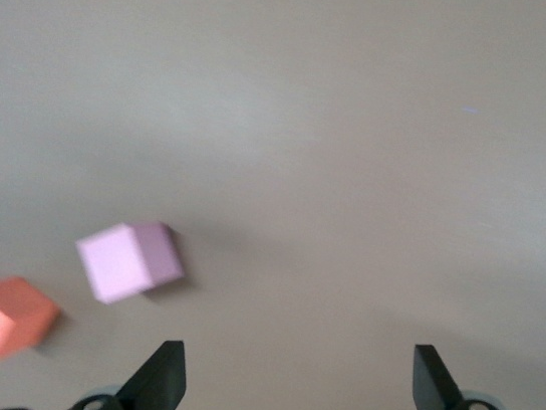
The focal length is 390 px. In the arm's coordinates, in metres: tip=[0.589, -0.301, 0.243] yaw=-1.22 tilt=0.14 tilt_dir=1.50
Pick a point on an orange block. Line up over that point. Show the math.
Orange block: pixel (22, 316)
Spot straight below the gripper: (345, 268)
Error right in the picture ~ -0.347 m
Error up in the picture ~ -0.044 m
Picture right, in the arm's axes = (cos(yaw), sin(yaw)) = (cos(-1.22), sin(-1.22)) = (0.344, -0.939)
Picture up, in the arm's axes = (-sin(yaw), cos(yaw)) = (0.939, 0.344)
Move = error right * picture right + error up * picture up = -0.347 * (0.344, -0.939) + (-0.044) * (0.939, 0.344) = (-0.161, 0.311) m
Target = tip + move = (0.589, -0.301) + (-0.161, 0.311) = (0.428, 0.010) m
Length of the move = sqrt((-0.161)**2 + 0.311**2) = 0.350 m
Lined up already (within 0.02 m)? 0.350 >= 0.02, so no
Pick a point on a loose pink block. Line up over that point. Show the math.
Loose pink block: pixel (130, 261)
Spot straight below the gripper: (345, 268)
Error right in the picture ~ -0.205 m
Error up in the picture ~ 0.016 m
Picture right, in the arm's axes = (cos(yaw), sin(yaw)) = (cos(-1.22), sin(-1.22)) = (0.344, -0.939)
Picture up, in the arm's axes = (-sin(yaw), cos(yaw)) = (0.939, 0.344)
Move = error right * picture right + error up * picture up = -0.205 * (0.344, -0.939) + 0.016 * (0.939, 0.344) = (-0.055, 0.198) m
Target = tip + move = (0.589, -0.301) + (-0.055, 0.198) = (0.534, -0.103) m
Length of the move = sqrt((-0.055)**2 + 0.198**2) = 0.205 m
Lined up already (within 0.02 m)? 0.205 >= 0.02, so no
